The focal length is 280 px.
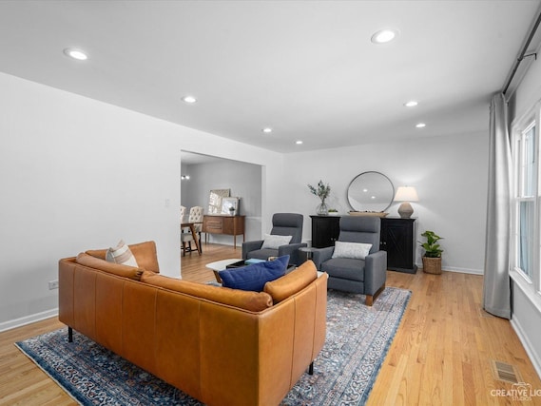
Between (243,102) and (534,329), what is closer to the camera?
(534,329)

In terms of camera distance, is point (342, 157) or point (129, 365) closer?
point (129, 365)

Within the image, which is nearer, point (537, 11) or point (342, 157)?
point (537, 11)

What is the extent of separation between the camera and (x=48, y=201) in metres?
2.83

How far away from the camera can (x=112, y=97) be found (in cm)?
313

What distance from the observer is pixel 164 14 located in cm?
175

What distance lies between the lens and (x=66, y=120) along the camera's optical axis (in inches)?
117

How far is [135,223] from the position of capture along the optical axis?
11.9 ft

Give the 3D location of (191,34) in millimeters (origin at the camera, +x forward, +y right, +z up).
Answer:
(1966, -554, 1176)

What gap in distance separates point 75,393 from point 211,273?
9.99ft

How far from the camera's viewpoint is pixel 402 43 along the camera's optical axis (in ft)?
6.92

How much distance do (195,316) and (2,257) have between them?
238 centimetres

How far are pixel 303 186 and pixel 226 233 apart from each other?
254cm

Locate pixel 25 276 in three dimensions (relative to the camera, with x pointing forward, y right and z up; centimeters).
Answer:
(269, -241, -72)

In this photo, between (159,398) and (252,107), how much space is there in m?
3.01

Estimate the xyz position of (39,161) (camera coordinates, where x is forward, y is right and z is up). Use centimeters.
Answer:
(277, -234, 42)

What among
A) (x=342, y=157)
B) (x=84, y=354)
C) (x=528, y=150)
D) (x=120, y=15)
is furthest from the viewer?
(x=342, y=157)

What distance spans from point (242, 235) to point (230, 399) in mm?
6543

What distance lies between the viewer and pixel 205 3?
1.66 m

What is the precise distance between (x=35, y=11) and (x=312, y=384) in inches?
116

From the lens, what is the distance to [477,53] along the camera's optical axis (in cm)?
229

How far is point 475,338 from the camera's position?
259 centimetres

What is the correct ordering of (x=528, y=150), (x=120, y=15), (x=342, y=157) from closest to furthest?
(x=120, y=15), (x=528, y=150), (x=342, y=157)
